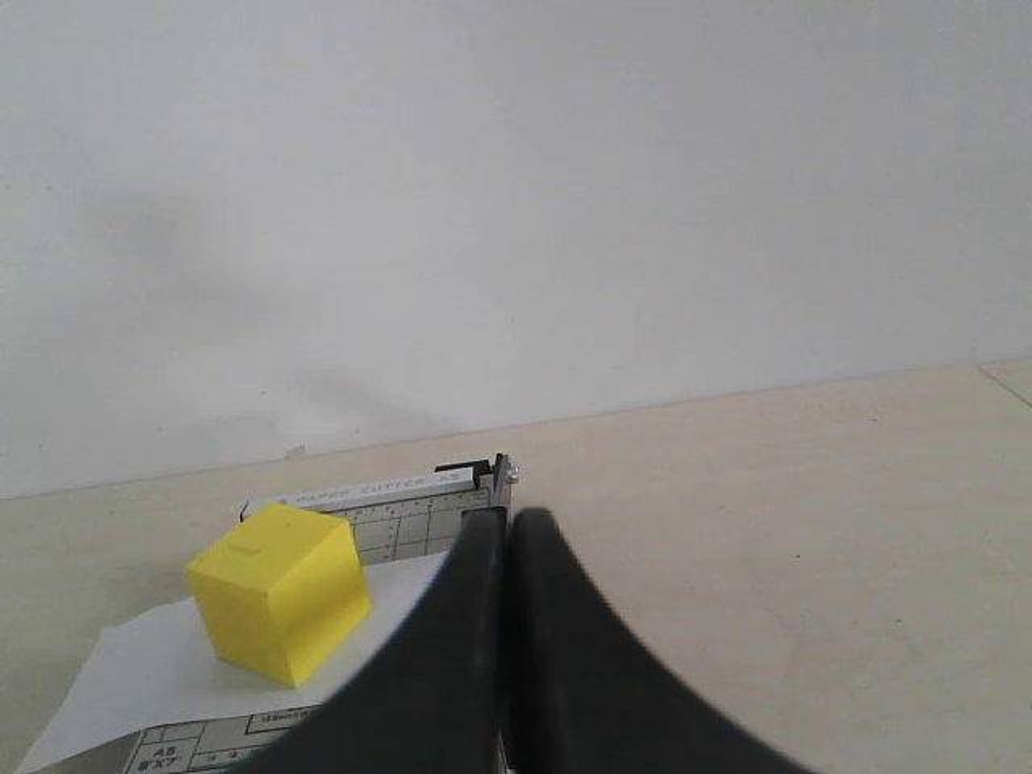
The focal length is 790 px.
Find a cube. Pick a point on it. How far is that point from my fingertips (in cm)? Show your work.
Where the fingertips would meet: at (508, 569), depth ≈ 12.1 cm
Cube: at (281, 589), depth ≈ 39.3 cm
Forward = object depth - fingertip depth = 39.3 - 12.1 = 27.2 cm
Right of the fingertips ≈ -11.1 cm
Down from the fingertips ≈ 8.7 cm
Distance = √(forward² + right² + down²) = √(27.2² + (-11.1)² + 8.7²) = 30.6 cm
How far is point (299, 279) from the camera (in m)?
0.66
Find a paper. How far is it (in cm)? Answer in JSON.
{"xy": [152, 673], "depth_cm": 43.7}
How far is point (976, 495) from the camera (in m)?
0.52
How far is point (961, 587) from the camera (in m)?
0.45
